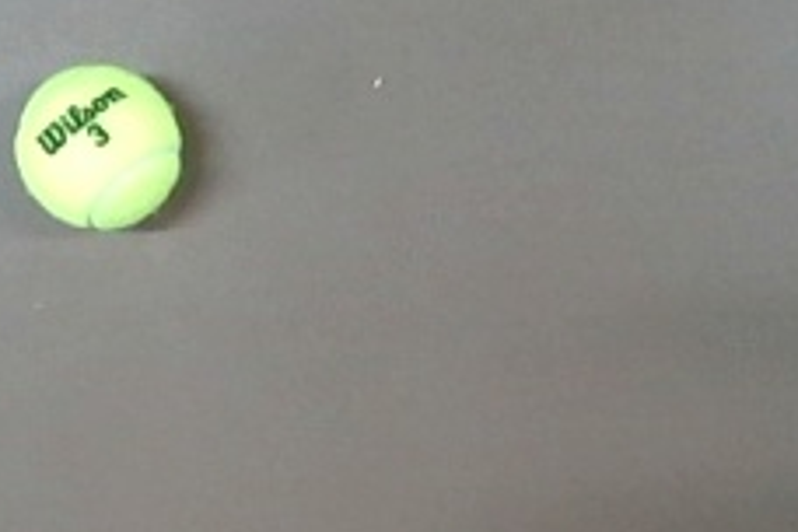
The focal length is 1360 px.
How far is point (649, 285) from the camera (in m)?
0.620
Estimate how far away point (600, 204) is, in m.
0.614
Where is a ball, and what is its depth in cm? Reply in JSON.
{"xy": [96, 145], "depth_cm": 54.9}
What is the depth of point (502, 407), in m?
0.632
